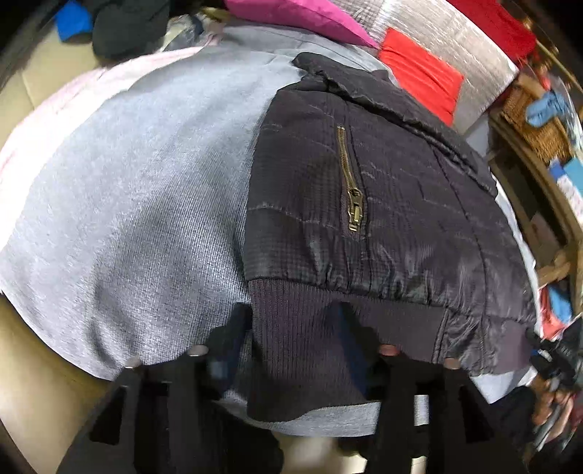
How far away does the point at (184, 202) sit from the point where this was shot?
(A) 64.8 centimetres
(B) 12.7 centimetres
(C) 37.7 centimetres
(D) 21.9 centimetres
B
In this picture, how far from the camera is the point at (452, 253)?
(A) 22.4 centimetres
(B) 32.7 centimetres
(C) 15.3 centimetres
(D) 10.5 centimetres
C
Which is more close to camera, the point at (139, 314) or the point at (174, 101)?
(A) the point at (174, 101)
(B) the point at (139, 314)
B
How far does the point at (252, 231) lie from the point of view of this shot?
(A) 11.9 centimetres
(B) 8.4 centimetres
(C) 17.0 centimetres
A
